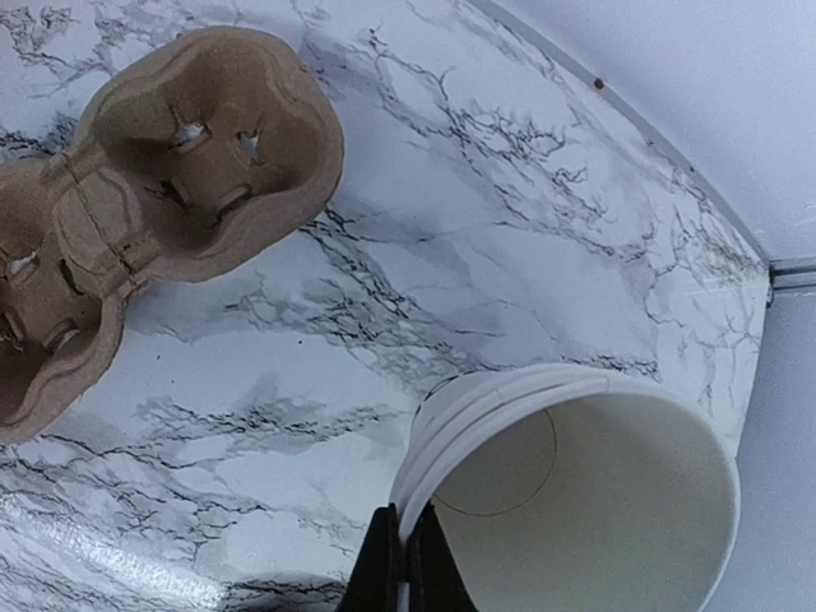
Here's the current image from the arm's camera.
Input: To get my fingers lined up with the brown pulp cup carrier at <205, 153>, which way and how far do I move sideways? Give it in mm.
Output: left: 95 mm
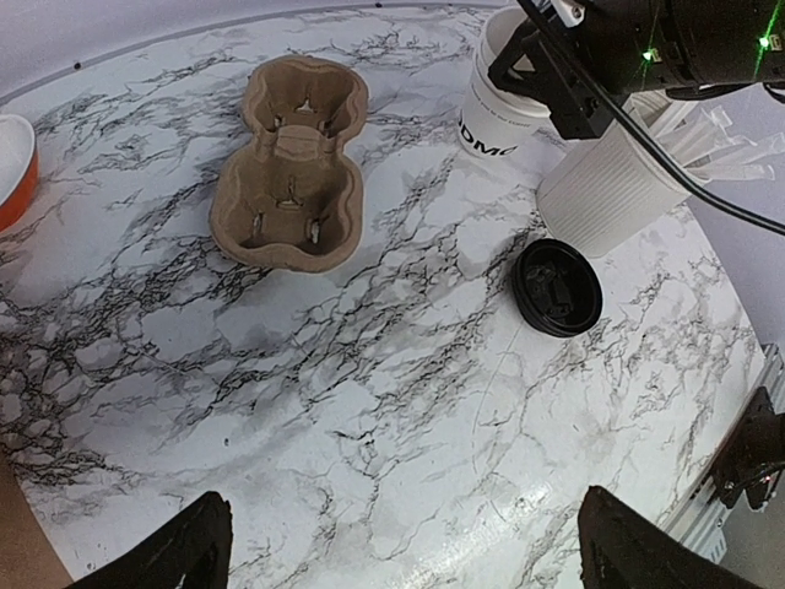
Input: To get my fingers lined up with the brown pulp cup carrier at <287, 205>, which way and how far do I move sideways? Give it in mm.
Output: left: 91 mm
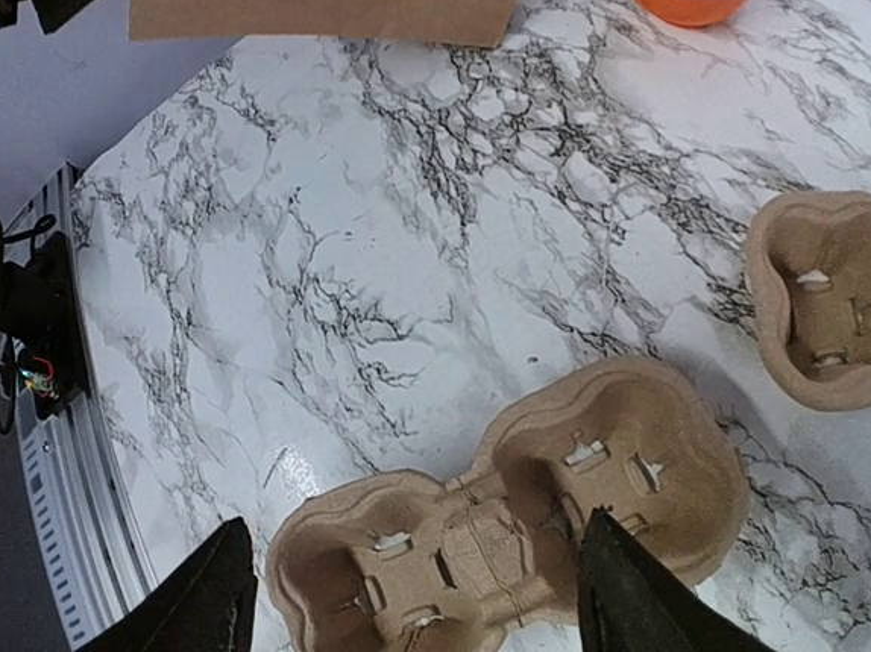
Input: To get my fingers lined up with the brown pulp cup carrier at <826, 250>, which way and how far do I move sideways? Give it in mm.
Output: right: 210 mm
